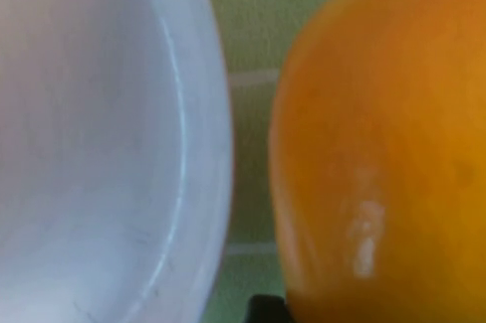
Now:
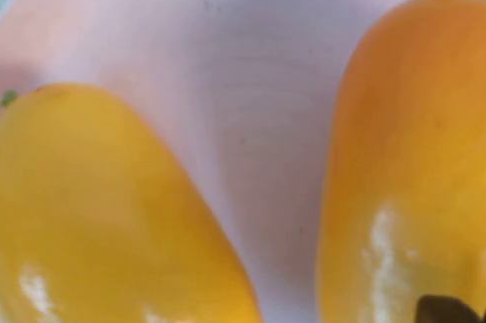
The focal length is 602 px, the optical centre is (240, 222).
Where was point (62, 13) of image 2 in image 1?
out of view
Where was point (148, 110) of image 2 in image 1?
out of view
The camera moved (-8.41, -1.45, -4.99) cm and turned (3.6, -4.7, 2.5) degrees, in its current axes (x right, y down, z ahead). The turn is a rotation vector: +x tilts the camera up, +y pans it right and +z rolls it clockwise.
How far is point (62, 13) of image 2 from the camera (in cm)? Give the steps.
In image 1: out of view, so can't triangulate
Estimated depth ≈ 18.2 cm
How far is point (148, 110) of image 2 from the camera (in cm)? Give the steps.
In image 1: out of view, so can't triangulate
Estimated depth ≈ 19.4 cm
